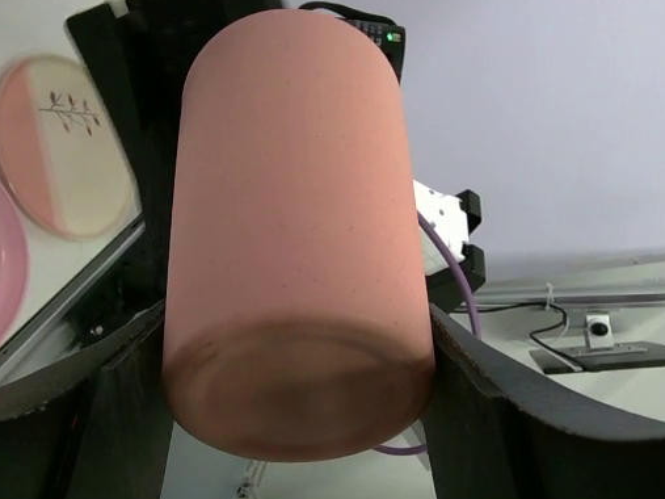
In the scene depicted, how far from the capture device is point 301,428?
118 mm

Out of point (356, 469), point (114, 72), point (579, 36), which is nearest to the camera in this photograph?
point (114, 72)

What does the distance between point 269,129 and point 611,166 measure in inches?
30.59

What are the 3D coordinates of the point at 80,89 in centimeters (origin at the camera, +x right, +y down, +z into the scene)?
(-29.8, -18.8, 59.6)

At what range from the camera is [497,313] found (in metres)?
0.92

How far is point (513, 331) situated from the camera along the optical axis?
0.93 meters

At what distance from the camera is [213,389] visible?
0.11 metres

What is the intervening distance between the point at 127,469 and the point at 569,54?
2.469ft

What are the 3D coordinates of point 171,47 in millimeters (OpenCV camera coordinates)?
(-68, -85, 214)

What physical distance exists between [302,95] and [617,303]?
0.91 m

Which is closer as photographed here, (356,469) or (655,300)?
(655,300)

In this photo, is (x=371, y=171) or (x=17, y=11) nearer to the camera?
(x=371, y=171)

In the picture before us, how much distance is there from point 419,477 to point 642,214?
2.922ft

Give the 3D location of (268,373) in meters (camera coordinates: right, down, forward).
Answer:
(-0.013, 0.025, 0.105)

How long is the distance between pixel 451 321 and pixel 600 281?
87.3 cm

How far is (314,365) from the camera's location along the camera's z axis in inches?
4.13

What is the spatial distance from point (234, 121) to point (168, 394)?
68 millimetres

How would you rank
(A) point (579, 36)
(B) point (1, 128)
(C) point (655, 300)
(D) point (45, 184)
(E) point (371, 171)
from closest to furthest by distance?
(E) point (371, 171) → (B) point (1, 128) → (D) point (45, 184) → (A) point (579, 36) → (C) point (655, 300)

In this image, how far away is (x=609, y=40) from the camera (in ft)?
2.21

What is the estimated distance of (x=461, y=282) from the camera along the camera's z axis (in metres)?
0.46

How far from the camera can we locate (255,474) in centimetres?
95.4

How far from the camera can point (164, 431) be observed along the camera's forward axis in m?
0.12

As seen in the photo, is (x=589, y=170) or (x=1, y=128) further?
(x=589, y=170)
